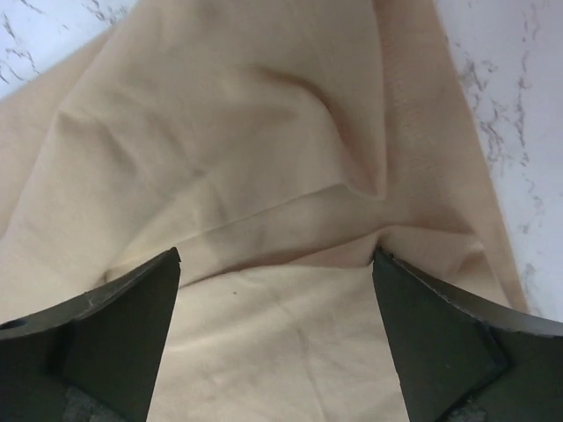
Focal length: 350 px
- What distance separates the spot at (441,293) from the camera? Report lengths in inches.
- 3.7 in.
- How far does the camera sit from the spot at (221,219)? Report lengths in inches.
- 6.6 in.
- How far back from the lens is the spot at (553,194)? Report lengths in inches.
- 5.3 in.
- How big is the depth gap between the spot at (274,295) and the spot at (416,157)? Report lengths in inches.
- 1.4 in.
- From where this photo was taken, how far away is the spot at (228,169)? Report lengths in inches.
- 6.2 in.
